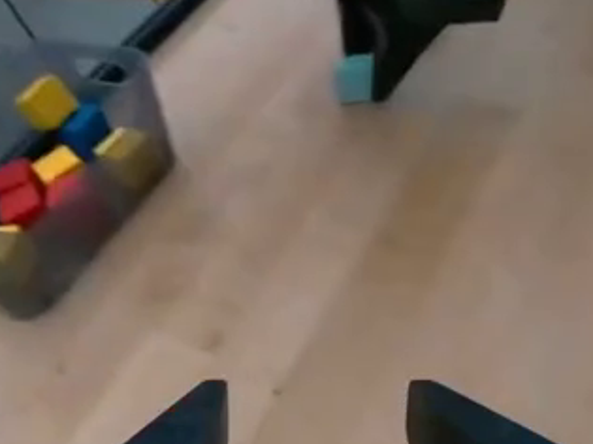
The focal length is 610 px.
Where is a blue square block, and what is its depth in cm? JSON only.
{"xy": [352, 72], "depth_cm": 45.6}
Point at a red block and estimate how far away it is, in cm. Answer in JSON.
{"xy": [17, 206], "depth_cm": 43.4}
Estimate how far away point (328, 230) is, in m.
0.39
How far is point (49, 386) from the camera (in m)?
0.37
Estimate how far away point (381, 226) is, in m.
0.38
